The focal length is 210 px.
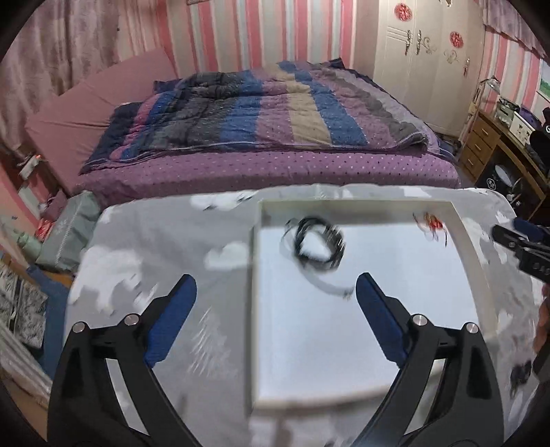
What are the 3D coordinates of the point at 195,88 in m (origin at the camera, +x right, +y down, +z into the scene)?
(-0.573, -0.950, 1.260)

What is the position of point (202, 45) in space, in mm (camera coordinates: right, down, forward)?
(-840, -2041, 1778)

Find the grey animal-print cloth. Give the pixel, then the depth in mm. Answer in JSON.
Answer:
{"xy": [155, 241], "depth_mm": 278}

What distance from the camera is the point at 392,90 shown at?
1.69 m

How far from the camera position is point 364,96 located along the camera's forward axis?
1.20 m

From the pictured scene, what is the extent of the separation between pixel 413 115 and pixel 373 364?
146.3 centimetres

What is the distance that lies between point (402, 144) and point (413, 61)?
1618 millimetres

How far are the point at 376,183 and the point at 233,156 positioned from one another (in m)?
0.63

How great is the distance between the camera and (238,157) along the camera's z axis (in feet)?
2.83

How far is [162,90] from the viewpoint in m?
1.43

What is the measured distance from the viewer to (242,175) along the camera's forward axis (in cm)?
84.0

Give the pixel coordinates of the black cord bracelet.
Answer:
[318,248]

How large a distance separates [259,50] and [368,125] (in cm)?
191.6

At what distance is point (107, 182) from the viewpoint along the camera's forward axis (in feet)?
2.72

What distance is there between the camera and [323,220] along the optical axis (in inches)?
10.93

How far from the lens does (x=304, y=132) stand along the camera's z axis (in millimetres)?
871

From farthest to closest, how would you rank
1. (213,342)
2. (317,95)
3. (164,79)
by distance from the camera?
(164,79) > (317,95) > (213,342)

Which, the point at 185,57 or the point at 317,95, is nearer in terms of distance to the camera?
the point at 317,95

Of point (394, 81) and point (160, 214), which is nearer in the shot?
point (160, 214)
